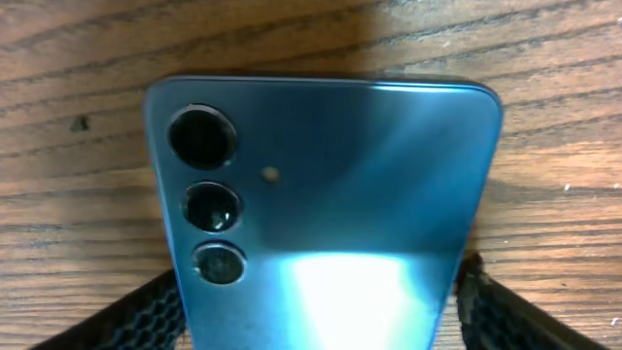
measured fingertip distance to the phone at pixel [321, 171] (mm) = 43
